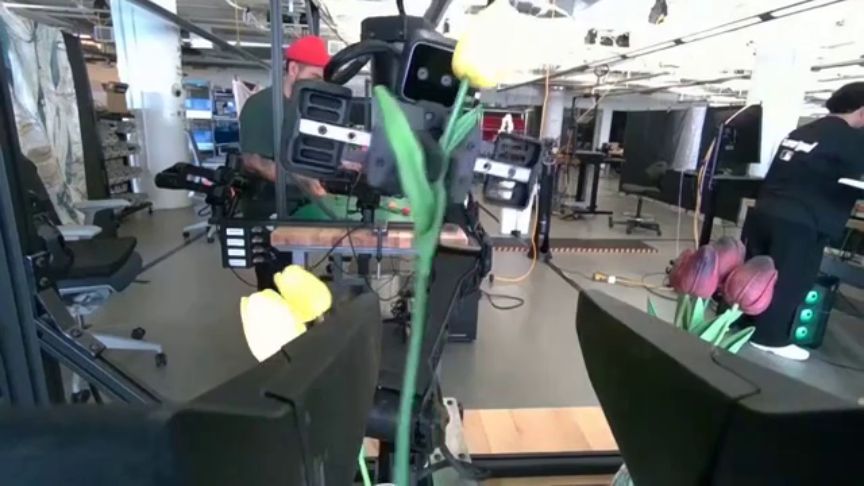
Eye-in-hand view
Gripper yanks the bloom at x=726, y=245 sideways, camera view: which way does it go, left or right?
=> left
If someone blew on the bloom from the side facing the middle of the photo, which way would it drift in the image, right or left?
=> right
